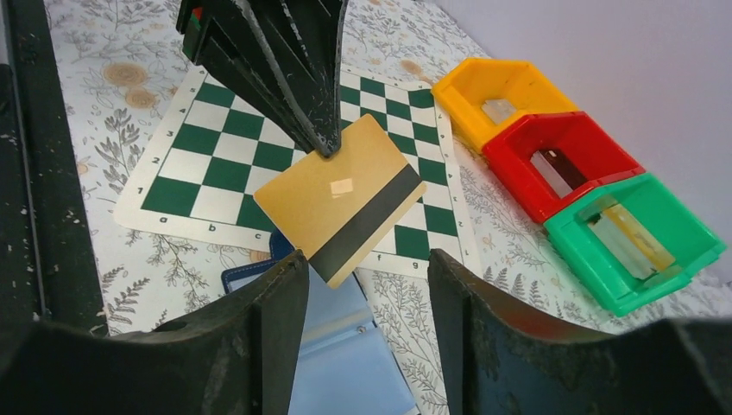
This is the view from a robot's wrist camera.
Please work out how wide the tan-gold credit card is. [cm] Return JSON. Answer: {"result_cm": 5.5}
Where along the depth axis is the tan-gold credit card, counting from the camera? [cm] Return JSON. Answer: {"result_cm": 18.0}
